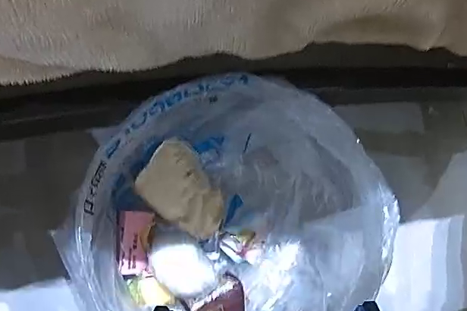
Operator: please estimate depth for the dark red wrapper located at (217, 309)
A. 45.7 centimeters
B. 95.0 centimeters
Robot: A
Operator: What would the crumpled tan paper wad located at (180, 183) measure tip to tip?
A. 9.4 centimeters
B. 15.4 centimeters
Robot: A
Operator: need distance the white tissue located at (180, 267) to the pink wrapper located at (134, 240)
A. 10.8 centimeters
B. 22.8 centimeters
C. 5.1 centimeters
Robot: C
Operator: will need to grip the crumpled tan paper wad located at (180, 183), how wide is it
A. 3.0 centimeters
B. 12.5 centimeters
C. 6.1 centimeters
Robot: C
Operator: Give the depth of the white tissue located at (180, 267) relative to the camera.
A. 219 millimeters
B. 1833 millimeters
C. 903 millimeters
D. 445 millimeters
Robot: D
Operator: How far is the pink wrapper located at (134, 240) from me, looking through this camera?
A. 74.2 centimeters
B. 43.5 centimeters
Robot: B
